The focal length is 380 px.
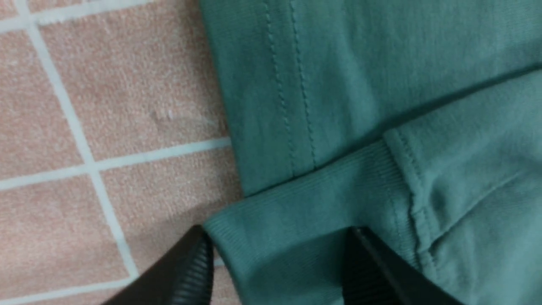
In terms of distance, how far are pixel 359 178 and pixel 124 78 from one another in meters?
0.07

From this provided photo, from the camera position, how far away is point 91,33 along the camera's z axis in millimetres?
93

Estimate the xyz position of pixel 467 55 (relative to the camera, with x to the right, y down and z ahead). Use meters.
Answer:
(0.050, -0.026, 0.098)

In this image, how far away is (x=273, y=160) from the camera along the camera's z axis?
0.10 meters

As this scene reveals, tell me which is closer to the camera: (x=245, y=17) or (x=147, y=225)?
(x=245, y=17)

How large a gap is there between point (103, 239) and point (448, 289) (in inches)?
4.18

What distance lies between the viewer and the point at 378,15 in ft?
0.31

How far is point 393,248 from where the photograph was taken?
4.47 inches

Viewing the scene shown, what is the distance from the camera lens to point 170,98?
100 millimetres

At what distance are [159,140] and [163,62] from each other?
0.02 metres

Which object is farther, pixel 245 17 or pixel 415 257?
pixel 415 257

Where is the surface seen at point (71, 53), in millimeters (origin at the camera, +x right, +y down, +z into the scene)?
(-50, -26, 95)

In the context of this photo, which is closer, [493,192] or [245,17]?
[245,17]

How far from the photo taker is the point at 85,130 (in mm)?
103

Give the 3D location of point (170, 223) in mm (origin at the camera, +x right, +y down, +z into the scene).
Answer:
(-31, 20, 115)

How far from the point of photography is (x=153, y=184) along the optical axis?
11.0cm

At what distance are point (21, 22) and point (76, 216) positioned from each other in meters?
0.05

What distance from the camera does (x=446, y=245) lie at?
115 millimetres

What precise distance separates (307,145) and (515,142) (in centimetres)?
5.7

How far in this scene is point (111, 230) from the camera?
11.5cm

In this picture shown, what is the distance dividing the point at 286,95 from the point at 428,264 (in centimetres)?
6.6
